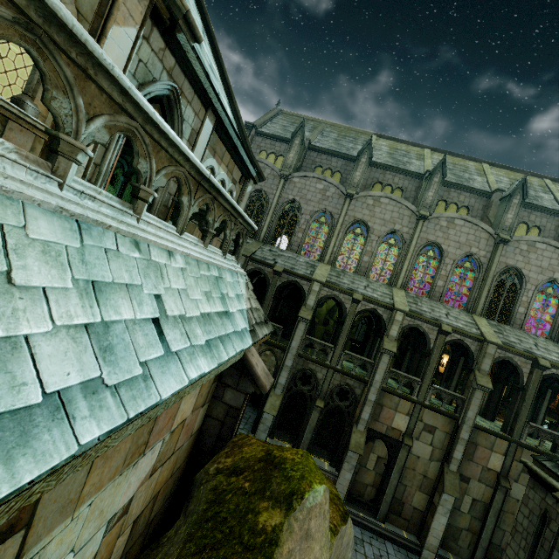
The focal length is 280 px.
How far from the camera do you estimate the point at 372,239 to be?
23.1 m

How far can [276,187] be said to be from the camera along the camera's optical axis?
24.7 meters

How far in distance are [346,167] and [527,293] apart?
18.2 metres

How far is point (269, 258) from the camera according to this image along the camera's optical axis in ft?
72.0

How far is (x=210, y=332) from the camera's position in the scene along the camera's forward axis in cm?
414

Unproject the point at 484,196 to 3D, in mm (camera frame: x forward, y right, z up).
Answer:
(25203, 18469, 7522)

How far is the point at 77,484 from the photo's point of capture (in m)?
2.39

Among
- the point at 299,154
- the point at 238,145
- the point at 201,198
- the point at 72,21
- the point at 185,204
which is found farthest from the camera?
the point at 299,154

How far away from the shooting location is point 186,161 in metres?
3.74

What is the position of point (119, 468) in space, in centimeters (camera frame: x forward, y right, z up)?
(300, -172, -203)

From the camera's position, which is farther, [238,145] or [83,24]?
[238,145]

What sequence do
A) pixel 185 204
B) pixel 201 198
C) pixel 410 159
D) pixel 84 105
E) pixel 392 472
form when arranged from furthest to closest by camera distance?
pixel 410 159 → pixel 392 472 → pixel 201 198 → pixel 185 204 → pixel 84 105

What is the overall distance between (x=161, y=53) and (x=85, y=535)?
7.55 metres

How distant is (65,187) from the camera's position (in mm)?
2361

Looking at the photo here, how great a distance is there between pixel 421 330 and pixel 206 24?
20.1 m

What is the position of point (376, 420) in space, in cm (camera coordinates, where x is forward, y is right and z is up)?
(1908, 665, -963)

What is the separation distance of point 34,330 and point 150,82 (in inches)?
226

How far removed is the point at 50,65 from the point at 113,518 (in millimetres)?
4524

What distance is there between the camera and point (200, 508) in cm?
392

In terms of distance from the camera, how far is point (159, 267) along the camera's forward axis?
11.1ft

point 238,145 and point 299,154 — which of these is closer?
point 238,145

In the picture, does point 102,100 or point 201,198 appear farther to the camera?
point 201,198

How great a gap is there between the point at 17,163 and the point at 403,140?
36.2 metres
